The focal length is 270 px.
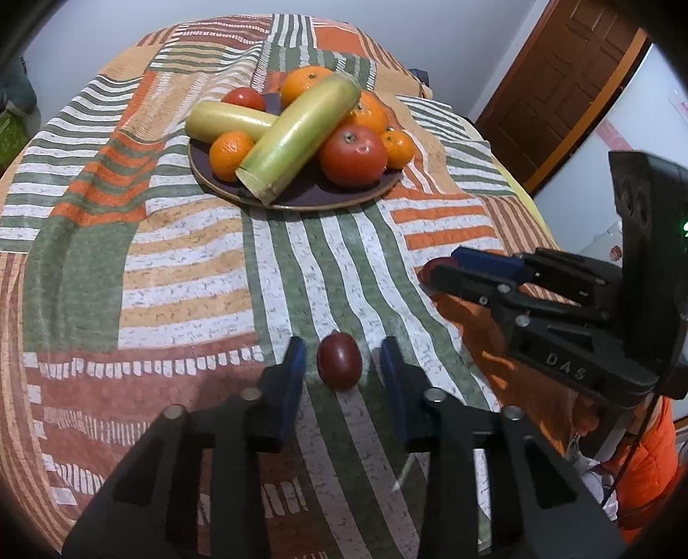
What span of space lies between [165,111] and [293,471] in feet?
1.166

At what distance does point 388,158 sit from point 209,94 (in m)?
0.209

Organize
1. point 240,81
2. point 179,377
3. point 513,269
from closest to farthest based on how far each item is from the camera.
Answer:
point 179,377, point 513,269, point 240,81

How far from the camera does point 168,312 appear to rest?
120 millimetres

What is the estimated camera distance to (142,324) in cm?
11.2

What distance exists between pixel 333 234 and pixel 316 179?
2.06 inches

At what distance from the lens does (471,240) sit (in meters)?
0.202

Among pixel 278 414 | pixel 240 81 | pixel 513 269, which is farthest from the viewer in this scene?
pixel 240 81

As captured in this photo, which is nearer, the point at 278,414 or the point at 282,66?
the point at 278,414

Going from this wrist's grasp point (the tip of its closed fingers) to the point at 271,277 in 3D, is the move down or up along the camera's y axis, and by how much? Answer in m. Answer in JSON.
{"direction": "up", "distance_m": 0.035}

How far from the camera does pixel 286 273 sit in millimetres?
146

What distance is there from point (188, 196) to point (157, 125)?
150 mm

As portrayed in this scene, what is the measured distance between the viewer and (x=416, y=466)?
0.095 metres

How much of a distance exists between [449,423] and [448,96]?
219.5 centimetres

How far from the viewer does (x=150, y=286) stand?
12.4 cm

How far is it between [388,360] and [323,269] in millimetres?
71

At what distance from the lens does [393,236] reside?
18.2 centimetres

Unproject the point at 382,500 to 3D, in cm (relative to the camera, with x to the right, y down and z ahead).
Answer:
(1.6, 9.8, 8.4)

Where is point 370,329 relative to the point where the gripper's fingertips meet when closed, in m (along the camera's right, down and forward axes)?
(0.014, -0.007, 0.008)

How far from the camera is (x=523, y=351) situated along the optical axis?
8.5cm

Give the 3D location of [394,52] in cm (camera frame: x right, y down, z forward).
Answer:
(29.1, -131.3, 110.8)

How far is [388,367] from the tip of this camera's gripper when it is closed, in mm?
33

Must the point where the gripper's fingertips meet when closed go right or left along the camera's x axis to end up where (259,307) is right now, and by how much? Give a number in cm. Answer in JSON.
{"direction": "left", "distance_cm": 4.4}

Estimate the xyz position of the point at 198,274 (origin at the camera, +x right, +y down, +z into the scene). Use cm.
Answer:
(-8.4, -0.1, 13.5)

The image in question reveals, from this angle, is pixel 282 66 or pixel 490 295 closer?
pixel 490 295

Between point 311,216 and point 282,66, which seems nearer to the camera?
point 311,216

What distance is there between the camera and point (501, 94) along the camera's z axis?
4.663ft
